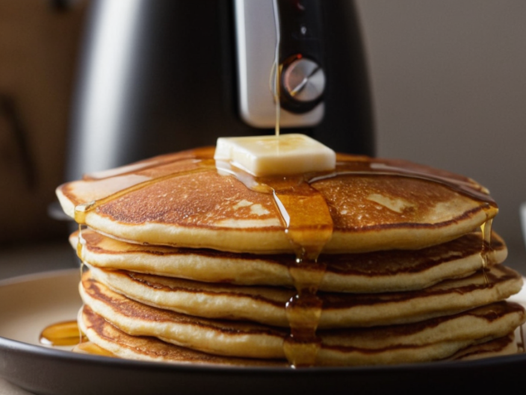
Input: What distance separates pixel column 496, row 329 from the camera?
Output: Approx. 0.389 m.
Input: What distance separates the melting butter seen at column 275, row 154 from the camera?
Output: Approx. 0.393 m.
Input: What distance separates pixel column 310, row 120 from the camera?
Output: Approx. 0.515 m.
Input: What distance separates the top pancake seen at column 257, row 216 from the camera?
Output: Approx. 0.364 m.
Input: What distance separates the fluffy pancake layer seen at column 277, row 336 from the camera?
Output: Approx. 0.361 m.
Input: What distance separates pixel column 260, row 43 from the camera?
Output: Approx. 0.497 m.
